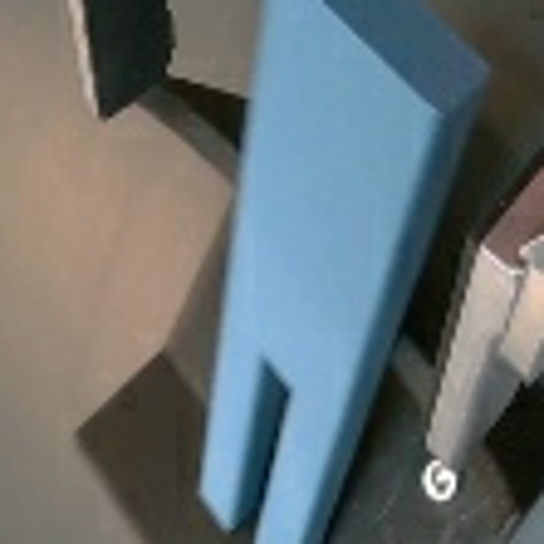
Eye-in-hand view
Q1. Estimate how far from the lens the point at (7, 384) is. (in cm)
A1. 32.8 centimetres.

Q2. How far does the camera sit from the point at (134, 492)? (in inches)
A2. 9.8 inches.

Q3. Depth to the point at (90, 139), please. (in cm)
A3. 30.0 centimetres.

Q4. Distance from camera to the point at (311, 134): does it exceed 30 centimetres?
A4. No.

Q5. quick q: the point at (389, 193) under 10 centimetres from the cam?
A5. No.

